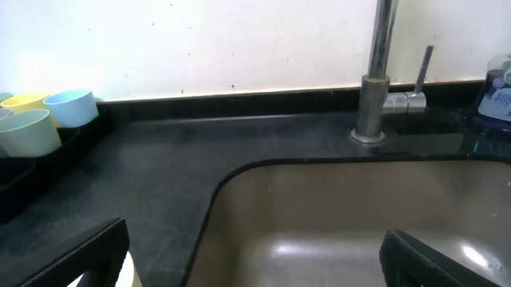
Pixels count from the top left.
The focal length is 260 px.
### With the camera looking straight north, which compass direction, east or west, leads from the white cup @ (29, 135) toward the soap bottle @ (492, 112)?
east

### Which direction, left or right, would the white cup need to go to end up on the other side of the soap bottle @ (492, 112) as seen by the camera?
right

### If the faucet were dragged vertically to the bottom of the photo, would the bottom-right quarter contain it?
yes

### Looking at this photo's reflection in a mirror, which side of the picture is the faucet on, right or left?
left

